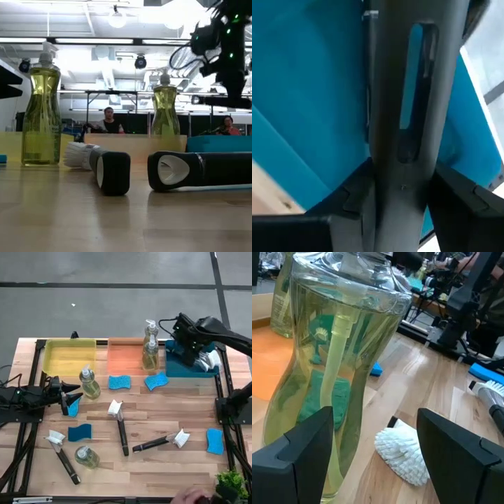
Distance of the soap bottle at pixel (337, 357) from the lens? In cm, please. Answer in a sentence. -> The camera sees the soap bottle at pixel (337, 357) at a depth of 11.2 cm.
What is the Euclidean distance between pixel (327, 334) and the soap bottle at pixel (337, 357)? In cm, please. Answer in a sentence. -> Between pixel (327, 334) and the soap bottle at pixel (337, 357), the distance is 1.2 cm.
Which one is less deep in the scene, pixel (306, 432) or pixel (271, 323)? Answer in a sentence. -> Depth-wise, of pixel (306, 432) and pixel (271, 323), the nearer is pixel (306, 432).
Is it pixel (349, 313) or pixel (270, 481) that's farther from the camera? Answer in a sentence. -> Ranking pixel (349, 313) and pixel (270, 481) by depth, the farther comes out as pixel (349, 313).
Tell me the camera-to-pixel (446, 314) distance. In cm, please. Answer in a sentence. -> Relative to the camera, pixel (446, 314) sits at a depth of 72.6 cm.
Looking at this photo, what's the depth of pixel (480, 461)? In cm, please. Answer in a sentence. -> The z-distance from the camera to pixel (480, 461) is 6.3 cm.
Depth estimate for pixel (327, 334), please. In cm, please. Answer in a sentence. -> The depth of pixel (327, 334) is 10.7 cm.
